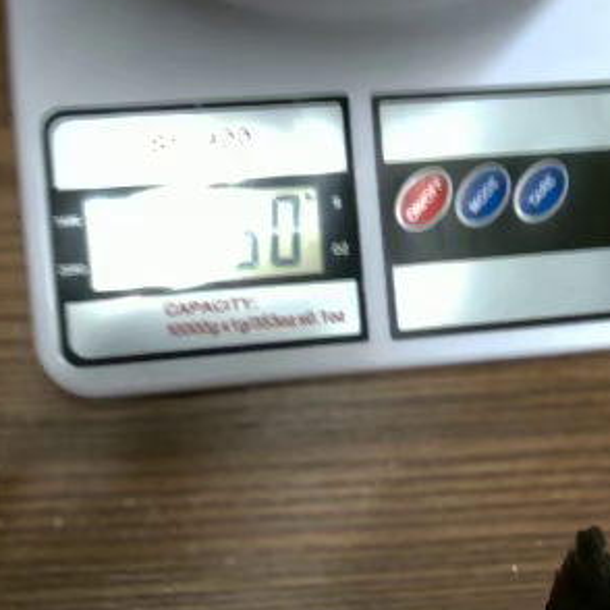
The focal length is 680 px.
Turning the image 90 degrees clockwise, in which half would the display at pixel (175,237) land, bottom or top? top
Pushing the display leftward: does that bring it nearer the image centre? no
